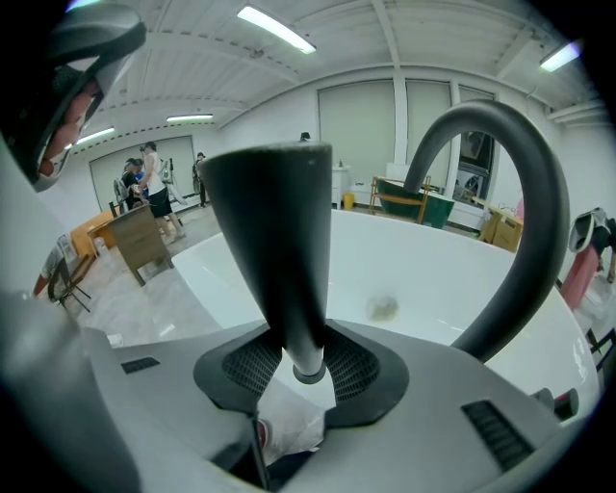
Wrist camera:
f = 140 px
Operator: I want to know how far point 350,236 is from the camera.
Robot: 67.3 centimeters or so.
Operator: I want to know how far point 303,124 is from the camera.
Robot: 254.7 centimeters or so.
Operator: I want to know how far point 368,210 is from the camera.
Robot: 258.4 centimeters or so.
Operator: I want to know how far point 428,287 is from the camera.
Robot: 51.3 centimeters or so.
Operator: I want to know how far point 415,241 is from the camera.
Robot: 52.7 centimeters or so.
